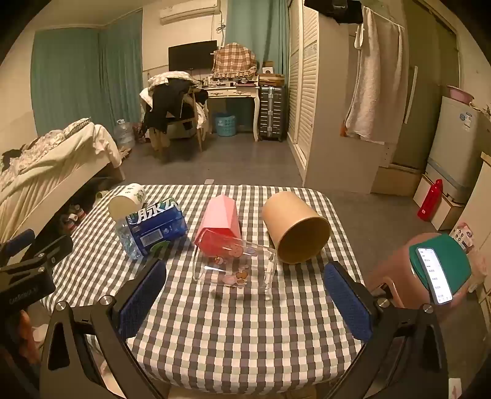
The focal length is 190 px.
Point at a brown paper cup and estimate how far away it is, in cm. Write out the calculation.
Location: (299, 233)
Edges: (283, 191), (310, 257)
Size in pixels = sqrt((310 - 283)^2 + (257 - 191)^2) = 71 px
Real size: about 11.5 cm
Depth = focal length * real size / size in pixels = 190 * 11.5 / 71 = 30.8 cm
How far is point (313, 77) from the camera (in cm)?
120.0
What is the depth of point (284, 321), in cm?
20.1
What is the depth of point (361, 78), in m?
0.839
